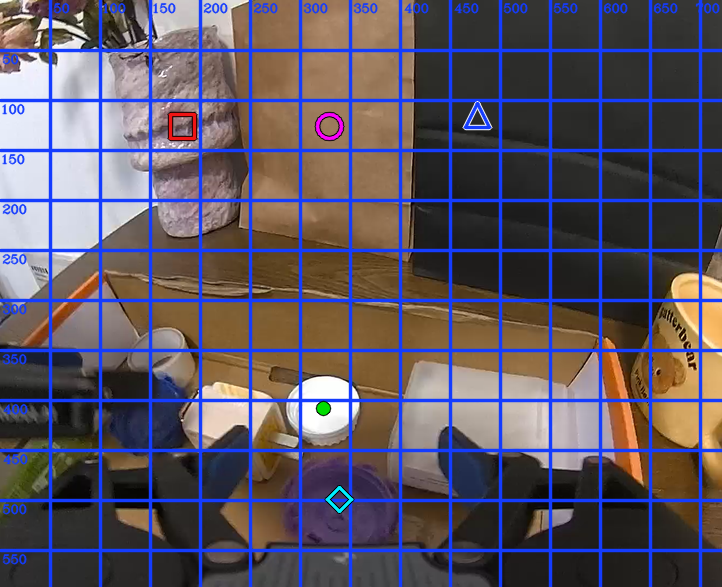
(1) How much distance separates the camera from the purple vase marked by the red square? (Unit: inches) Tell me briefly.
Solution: 14.3 inches, roughly.
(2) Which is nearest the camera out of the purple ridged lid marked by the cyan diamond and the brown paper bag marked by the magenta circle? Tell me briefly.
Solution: That's the purple ridged lid.
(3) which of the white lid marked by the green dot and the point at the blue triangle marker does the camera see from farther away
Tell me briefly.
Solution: I'd go with the point at the blue triangle marker.
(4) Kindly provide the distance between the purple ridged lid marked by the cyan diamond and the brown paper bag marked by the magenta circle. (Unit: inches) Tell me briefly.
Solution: About 12.1 inches, straight-line.
